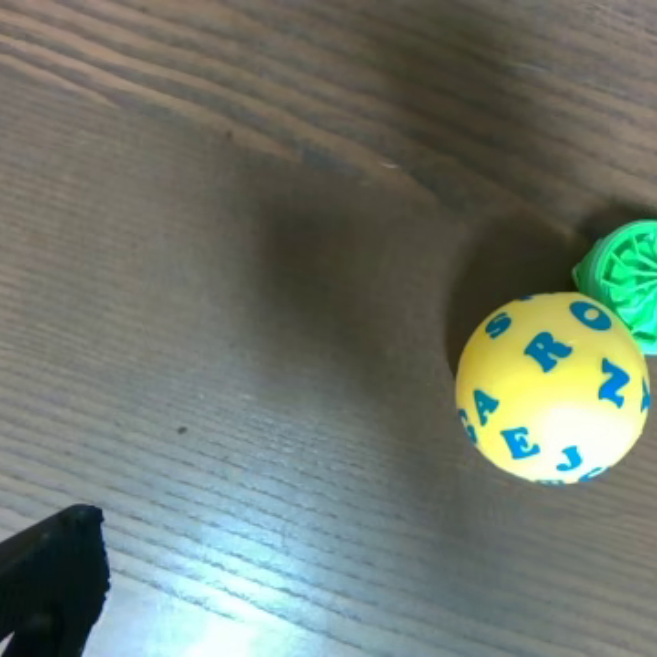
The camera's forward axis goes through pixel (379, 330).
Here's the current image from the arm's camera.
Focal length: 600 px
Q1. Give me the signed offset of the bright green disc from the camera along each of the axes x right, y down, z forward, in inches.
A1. (3.9, -0.8, 8.7)

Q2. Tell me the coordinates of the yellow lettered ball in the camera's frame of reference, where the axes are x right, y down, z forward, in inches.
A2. (2.1, 0.5, 7.1)

